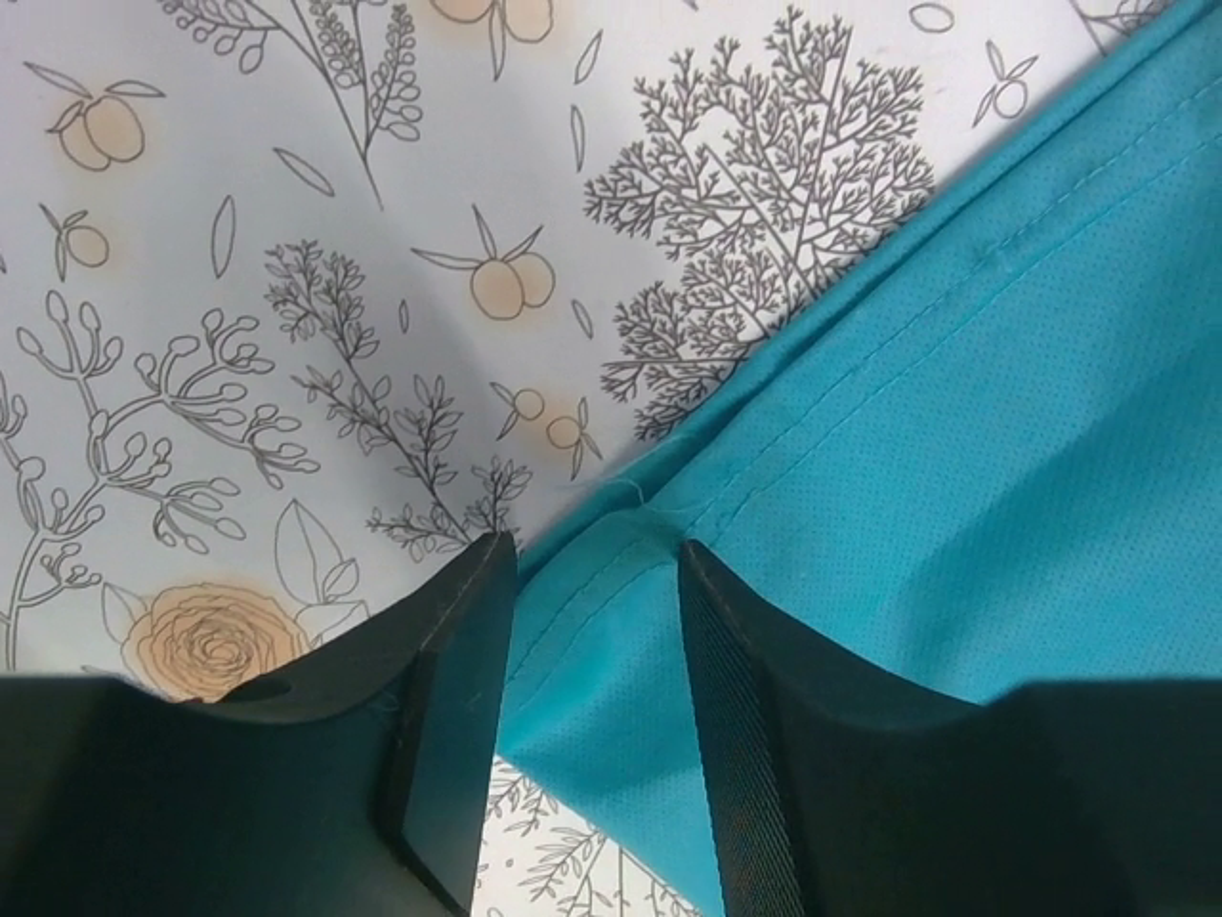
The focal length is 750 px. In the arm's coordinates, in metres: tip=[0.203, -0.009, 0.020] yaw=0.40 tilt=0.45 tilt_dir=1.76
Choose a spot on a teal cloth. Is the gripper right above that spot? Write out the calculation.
Teal cloth: pixel (961, 469)
Where the gripper would land: (586, 539)
Error right in the picture ≈ 0.076 m
Error up in the picture ≈ 0.016 m
Picture right, in the arm's axes = (cos(yaw), sin(yaw)) = (cos(0.40), sin(0.40)) = (0.921, 0.389)
Picture up, in the arm's axes = (-sin(yaw), cos(yaw)) = (-0.389, 0.921)
Move = error right · picture right + error up · picture up = 0.076 · (0.921, 0.389) + 0.016 · (-0.389, 0.921) = (0.064, 0.044) m
Goal = tip + move = (0.203, -0.009) + (0.064, 0.044) = (0.267, 0.035) m
Distance to move = √(0.064² + 0.044²) = 0.078 m
Lined up (within 0.02 m)? 0.078 ≥ 0.02, so no
